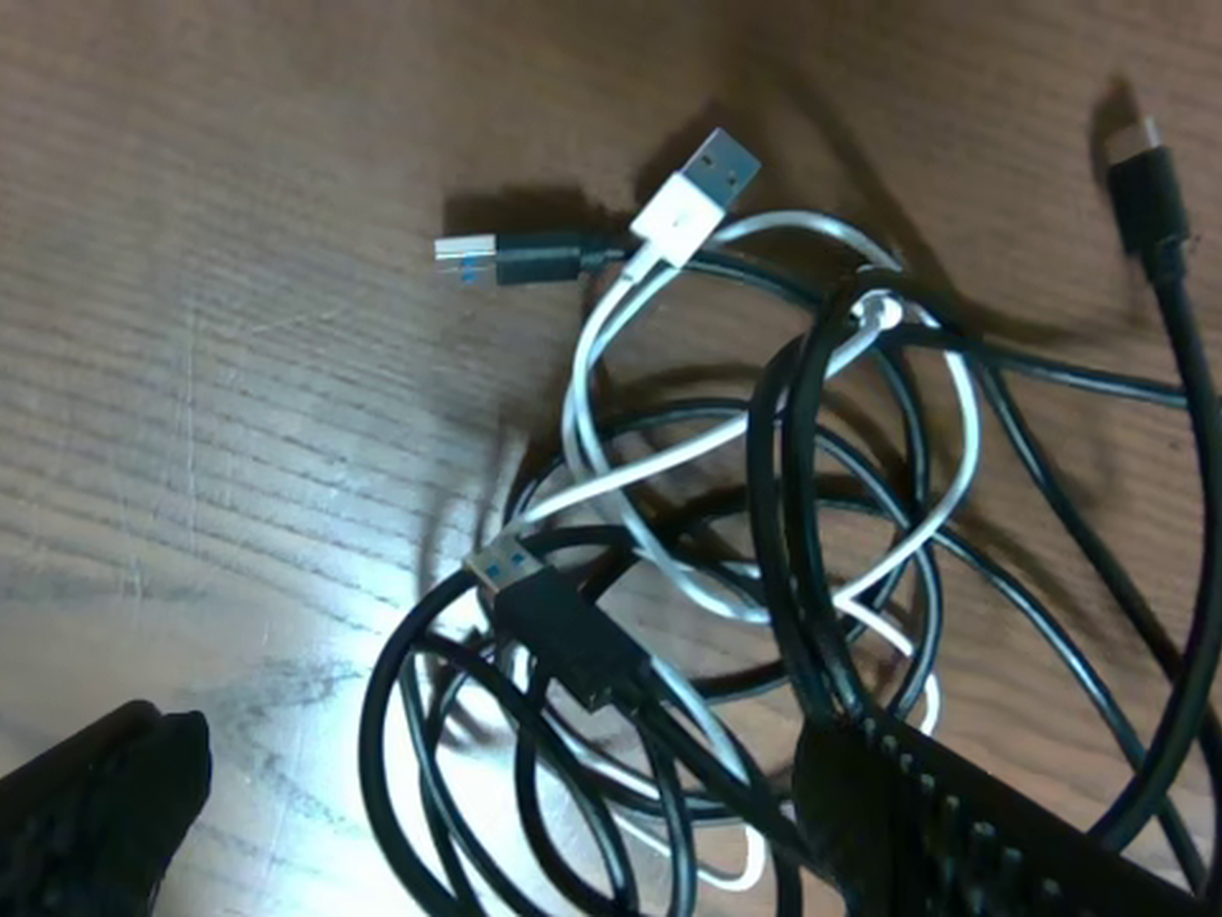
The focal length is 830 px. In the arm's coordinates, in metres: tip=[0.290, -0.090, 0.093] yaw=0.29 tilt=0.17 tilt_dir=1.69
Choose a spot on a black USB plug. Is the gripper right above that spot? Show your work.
Black USB plug: at (586, 650)
Going straight down, the gripper lands at: (491, 532)
Gap right in the image: about 0.017 m
Gap up in the image: about -0.014 m
Image right, in the arm's axes = (cos(yaw), sin(yaw)) = (cos(0.29), sin(0.29)) = (0.958, 0.286)
Image up, in the arm's axes = (-sin(yaw), cos(yaw)) = (-0.286, 0.958)
Move = gap right * image right + gap up * image up = 0.017 * (0.958, 0.286) + (-0.014) * (-0.286, 0.958) = (0.020, -0.009) m
New position = tip + move = (0.290, -0.090) + (0.020, -0.009) = (0.310, -0.099) m
Distance to move = sqrt(0.020^2 + (-0.009)^2) = 0.022 m
Lined up (within 0.02 m)? 0.022 >= 0.02, so no
